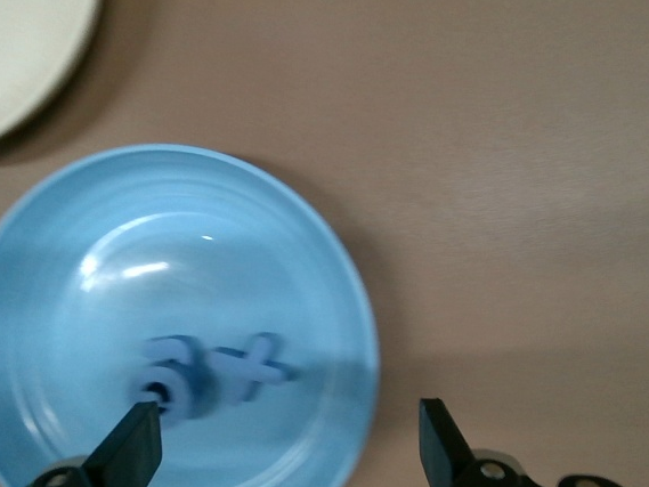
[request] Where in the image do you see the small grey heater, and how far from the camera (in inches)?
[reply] This photo doesn't show any small grey heater.
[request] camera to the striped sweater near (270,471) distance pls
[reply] This photo doesn't show any striped sweater.
